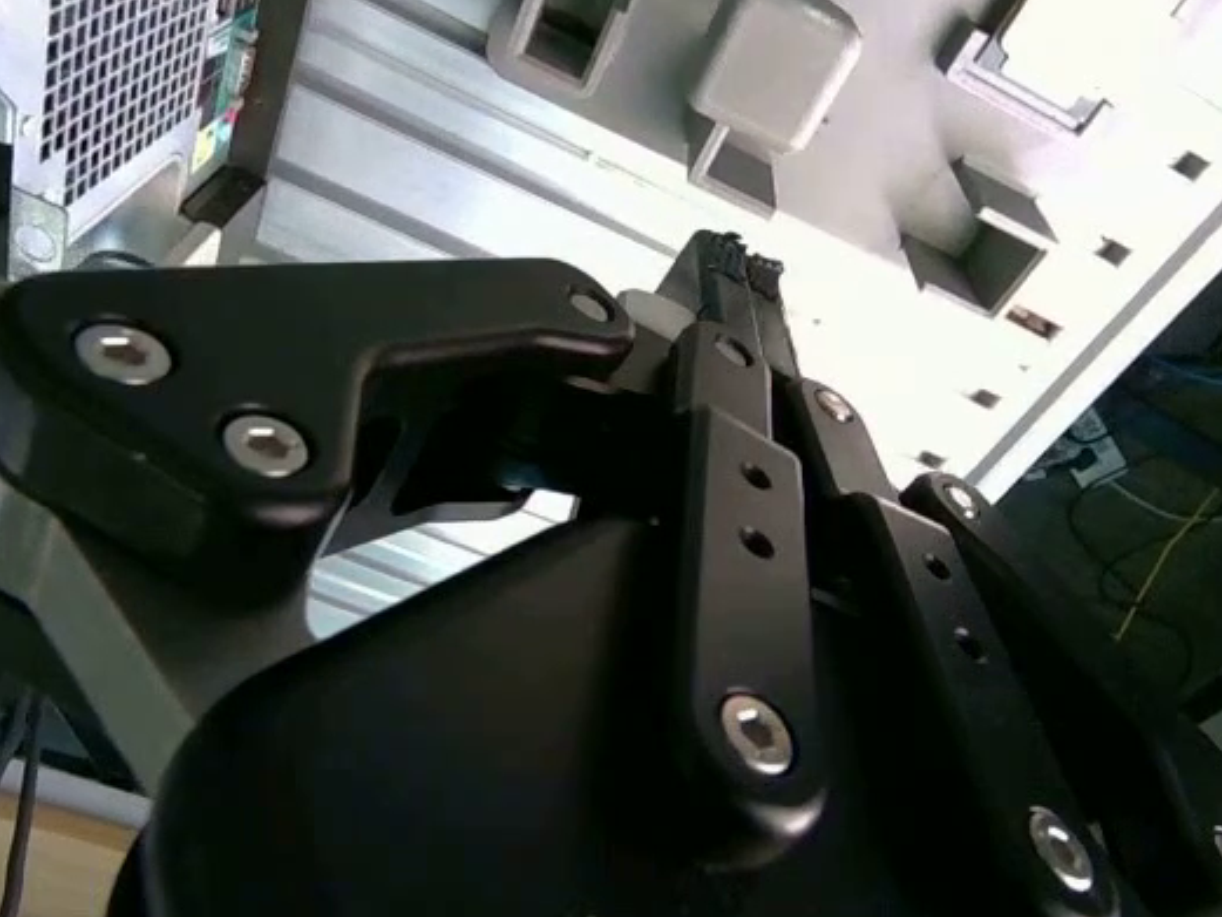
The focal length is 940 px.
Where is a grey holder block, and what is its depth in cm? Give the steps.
Position in the image: (1014, 240)
Edge pixels: (942, 291), (1017, 186)
Size in pixels = √((1017 - 942)² + (291 - 186)²) = 129 px
Real size ≈ 4.7 cm
Distance = focal length · real size / size in pixels = 940 · 4.7 / 129 = 34.2 cm
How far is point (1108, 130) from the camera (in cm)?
33.4
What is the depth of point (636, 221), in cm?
36.8
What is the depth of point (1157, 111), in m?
0.331
